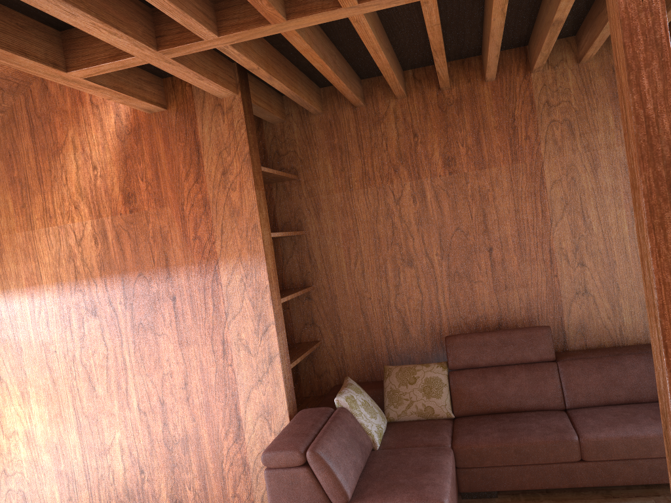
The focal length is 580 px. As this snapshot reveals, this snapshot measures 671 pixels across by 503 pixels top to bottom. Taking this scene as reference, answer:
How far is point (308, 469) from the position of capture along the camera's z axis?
2.56 metres

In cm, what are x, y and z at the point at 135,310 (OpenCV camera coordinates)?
(-120, 32, 332)

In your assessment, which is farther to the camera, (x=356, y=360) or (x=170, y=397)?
(x=356, y=360)

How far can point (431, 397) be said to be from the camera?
3.44 m

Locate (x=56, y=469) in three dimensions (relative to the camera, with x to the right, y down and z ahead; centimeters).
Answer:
(-174, 130, 350)

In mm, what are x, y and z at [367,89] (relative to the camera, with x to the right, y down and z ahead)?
(150, -1086, 3812)

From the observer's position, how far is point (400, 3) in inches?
86.3

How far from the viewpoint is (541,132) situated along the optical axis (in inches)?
142

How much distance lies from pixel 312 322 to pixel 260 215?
1.10m

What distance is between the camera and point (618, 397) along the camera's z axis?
3.22m

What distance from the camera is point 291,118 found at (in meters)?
3.93

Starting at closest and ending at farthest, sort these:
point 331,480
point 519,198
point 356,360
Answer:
point 331,480 → point 519,198 → point 356,360

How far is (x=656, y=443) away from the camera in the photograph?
2.81 metres

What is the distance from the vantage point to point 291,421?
9.80ft

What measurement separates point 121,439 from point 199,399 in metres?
0.57

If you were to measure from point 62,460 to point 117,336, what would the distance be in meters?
0.86

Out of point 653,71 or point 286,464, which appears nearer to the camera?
point 653,71

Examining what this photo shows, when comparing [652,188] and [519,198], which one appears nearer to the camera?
[652,188]

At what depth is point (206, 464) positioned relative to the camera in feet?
10.8

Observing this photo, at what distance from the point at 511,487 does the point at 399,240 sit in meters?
1.62

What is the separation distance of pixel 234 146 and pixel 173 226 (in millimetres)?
568

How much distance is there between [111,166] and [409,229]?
1.85 metres

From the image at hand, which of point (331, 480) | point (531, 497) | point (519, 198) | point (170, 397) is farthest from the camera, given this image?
point (519, 198)
